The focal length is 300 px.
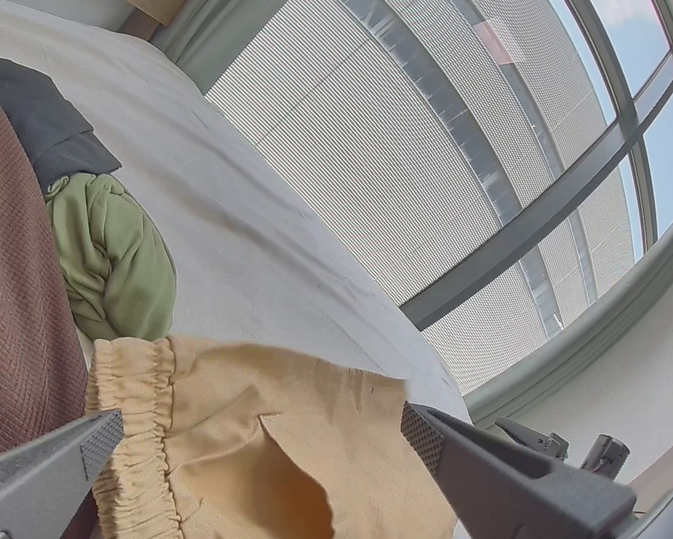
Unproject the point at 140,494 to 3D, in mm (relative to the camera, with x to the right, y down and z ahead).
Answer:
(-66, 85, 79)

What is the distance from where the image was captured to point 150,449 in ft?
0.303

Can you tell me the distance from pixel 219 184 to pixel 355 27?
0.934m

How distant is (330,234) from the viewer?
107.6cm

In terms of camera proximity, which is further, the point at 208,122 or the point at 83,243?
the point at 208,122

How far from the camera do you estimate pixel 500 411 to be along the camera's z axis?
174.1cm

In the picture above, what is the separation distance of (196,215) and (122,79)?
1.045ft

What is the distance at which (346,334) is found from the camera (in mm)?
511

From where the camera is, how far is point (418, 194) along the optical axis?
4.235ft

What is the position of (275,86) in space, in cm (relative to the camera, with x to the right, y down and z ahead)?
(-19.5, -66.9, 97.9)

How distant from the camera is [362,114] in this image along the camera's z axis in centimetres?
108.9

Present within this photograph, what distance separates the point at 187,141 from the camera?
0.444 m

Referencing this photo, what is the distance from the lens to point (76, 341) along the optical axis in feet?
0.362

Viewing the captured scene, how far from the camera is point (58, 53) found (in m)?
0.232

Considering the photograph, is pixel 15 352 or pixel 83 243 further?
pixel 83 243

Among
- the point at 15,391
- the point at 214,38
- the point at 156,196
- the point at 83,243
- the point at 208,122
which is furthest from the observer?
the point at 214,38

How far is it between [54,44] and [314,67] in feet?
2.963

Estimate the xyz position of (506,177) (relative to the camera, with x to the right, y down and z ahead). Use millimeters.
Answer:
(801, -408, 1328)

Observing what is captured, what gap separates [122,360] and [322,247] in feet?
2.308

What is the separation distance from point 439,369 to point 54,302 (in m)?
1.346

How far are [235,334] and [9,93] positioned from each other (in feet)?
0.859

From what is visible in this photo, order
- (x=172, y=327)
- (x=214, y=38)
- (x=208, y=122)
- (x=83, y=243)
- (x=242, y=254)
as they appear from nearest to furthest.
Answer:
(x=83, y=243)
(x=172, y=327)
(x=242, y=254)
(x=208, y=122)
(x=214, y=38)

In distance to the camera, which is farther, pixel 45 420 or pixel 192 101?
pixel 192 101
